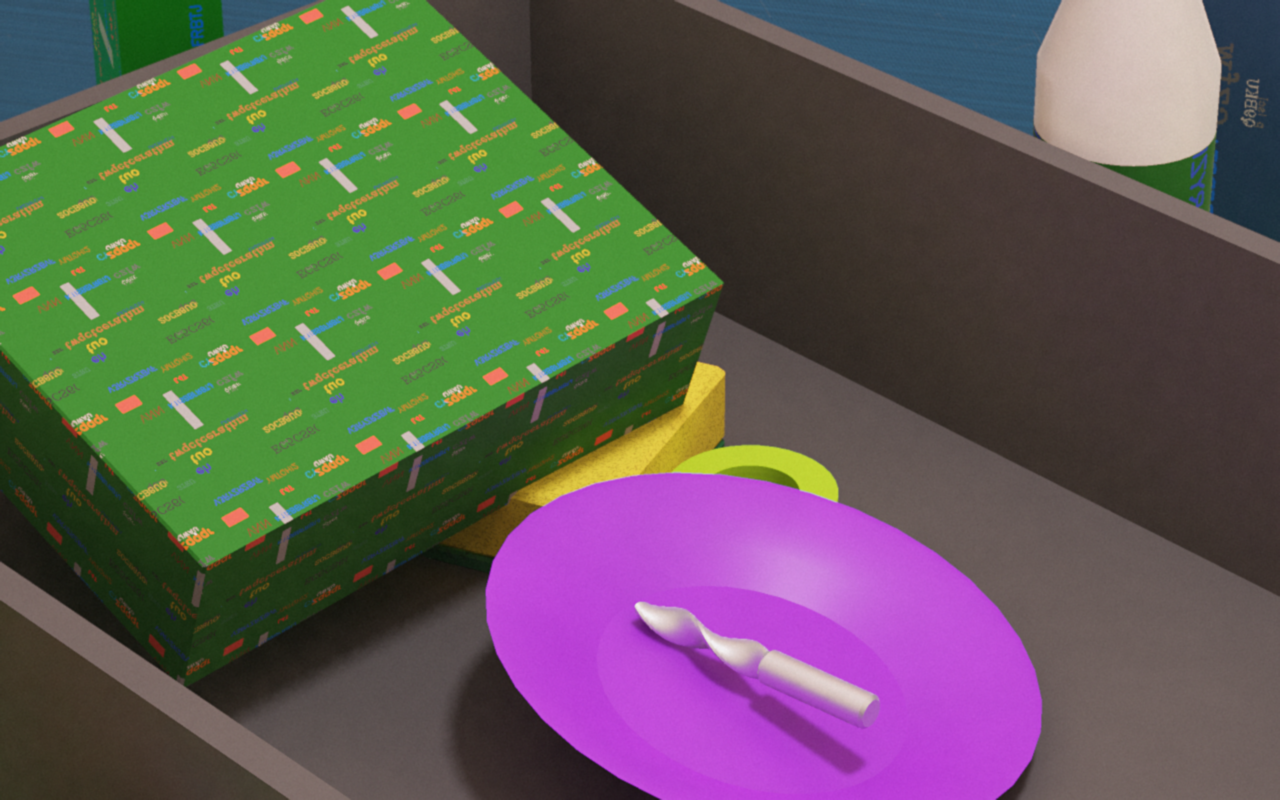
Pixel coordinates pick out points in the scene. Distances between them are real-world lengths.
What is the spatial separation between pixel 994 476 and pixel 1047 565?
0.183 feet

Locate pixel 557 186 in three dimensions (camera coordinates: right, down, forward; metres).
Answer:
(-0.027, -0.069, 1.208)

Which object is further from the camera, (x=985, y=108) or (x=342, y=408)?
(x=985, y=108)

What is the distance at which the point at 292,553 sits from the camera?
43.76 inches

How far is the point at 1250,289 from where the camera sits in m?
1.161

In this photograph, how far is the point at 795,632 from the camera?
1159 millimetres

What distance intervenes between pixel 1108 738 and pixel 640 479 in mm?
168

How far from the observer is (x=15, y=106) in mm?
1915

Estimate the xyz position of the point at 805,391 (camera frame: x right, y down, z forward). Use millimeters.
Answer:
(58, -3, 1312)

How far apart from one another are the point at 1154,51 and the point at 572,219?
0.194 m

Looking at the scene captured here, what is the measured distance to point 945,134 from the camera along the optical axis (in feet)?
4.058

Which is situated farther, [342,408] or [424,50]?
[424,50]

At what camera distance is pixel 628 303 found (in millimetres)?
1181

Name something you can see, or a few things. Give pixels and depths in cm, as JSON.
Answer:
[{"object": "plate", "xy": [775, 597], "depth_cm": 117.2}]

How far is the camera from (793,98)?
1286 mm

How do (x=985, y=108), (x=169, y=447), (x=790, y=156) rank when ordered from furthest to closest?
1. (x=985, y=108)
2. (x=790, y=156)
3. (x=169, y=447)

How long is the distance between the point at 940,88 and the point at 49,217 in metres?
0.704

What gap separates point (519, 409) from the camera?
45.41 inches
